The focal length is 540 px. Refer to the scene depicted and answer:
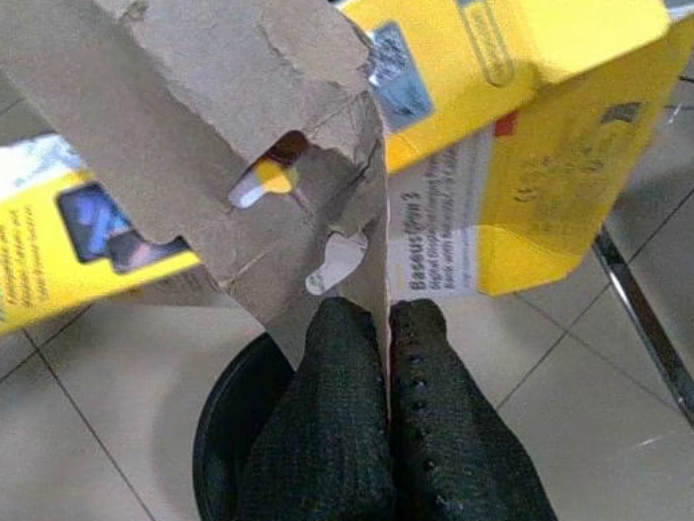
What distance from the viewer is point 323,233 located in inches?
4.83

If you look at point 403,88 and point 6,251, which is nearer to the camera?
point 403,88

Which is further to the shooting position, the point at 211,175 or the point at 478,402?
the point at 211,175

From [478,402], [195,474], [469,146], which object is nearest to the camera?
[478,402]

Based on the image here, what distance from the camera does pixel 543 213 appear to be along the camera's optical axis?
143 mm

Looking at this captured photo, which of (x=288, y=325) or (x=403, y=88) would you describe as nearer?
(x=403, y=88)

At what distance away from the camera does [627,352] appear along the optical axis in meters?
0.70

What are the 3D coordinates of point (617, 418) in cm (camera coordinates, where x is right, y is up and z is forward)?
(33.7, -19.7, 66.9)

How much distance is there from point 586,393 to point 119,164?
2.315ft

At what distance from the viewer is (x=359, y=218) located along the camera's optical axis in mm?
117

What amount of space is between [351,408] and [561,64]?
72 mm

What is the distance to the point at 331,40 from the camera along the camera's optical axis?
0.10m

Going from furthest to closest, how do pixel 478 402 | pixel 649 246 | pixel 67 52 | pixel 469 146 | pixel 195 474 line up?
1. pixel 649 246
2. pixel 195 474
3. pixel 469 146
4. pixel 67 52
5. pixel 478 402

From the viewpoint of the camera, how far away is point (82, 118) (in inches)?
4.05

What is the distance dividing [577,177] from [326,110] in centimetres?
6.5

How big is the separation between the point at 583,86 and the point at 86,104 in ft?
0.31

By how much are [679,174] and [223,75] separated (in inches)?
34.94

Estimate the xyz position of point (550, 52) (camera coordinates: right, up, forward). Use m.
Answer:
(0.036, 0.036, 0.097)

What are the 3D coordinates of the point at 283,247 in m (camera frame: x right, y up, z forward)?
(-0.014, 0.003, 0.124)

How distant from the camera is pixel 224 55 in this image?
97mm

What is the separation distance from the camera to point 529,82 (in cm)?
10.1

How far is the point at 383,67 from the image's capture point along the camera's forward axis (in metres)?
0.10

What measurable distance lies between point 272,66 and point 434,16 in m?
0.03
